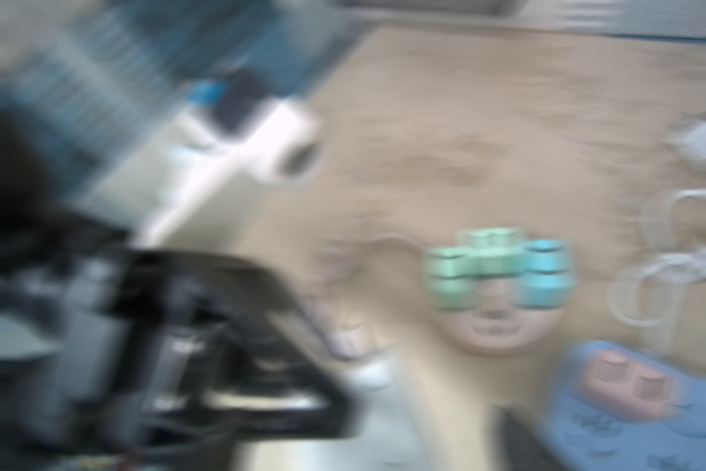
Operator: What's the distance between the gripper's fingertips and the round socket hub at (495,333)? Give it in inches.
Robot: 7.7
